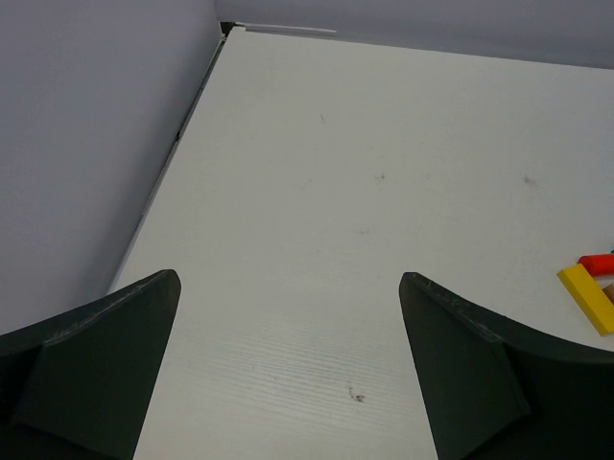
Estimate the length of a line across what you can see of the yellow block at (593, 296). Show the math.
Real size ≈ 3.0 cm
Edges: (579, 306), (602, 290)
Apparent size = √((602 − 579)² + (306 − 290)²) = 28 px
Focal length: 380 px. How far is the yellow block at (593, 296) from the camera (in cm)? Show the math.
Depth = focal length × real size ÷ apparent size = 380 × 3.0 ÷ 28 = 40.7 cm
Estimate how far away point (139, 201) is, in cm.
50.2
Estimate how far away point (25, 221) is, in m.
0.34
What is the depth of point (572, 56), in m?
0.62
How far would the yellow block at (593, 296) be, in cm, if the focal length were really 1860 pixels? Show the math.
Depth = focal length × real size ÷ apparent size = 1860 × 3.0 ÷ 28 = 199.3 cm
